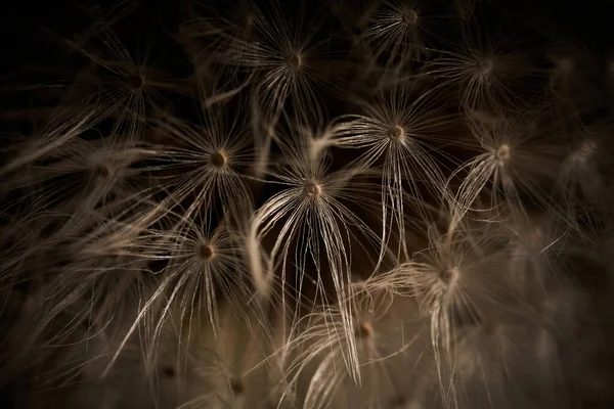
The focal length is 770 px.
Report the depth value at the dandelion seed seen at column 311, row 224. 0.033 m
